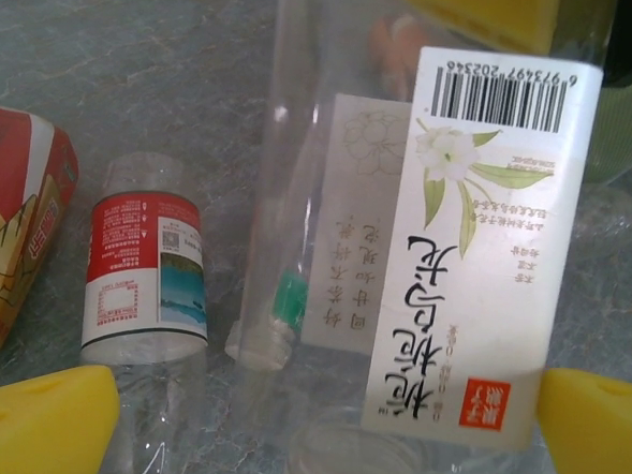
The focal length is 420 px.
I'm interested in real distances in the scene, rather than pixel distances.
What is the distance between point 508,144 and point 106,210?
238mm

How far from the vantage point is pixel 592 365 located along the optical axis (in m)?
0.345

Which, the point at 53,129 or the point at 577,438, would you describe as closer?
the point at 577,438

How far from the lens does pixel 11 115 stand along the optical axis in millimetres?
256

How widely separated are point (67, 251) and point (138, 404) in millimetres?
118

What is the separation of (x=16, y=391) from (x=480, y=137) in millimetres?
99

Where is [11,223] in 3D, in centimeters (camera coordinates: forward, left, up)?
(23.2, 16.8, 0.7)

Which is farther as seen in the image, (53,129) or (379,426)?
(53,129)

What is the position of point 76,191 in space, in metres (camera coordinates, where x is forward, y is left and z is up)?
(0.315, 0.178, 0.034)

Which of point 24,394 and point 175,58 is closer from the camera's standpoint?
point 24,394

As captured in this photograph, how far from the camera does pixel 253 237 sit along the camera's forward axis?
1.073 feet

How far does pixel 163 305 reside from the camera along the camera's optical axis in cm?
22.9

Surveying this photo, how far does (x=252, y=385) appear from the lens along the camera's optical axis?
0.899ft

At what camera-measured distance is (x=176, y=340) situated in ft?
0.744

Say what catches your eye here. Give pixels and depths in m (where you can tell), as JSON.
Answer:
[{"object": "red packet", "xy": [16, 230], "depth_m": 0.235}, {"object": "white flower label", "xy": [486, 242], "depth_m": 0.084}, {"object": "green neck ring", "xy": [289, 295]}, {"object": "red-labelled bottle", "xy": [143, 284], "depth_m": 0.230}]

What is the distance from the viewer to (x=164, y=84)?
1.285ft

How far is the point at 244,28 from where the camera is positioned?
46.3 cm

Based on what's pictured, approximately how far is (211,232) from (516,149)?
272 mm
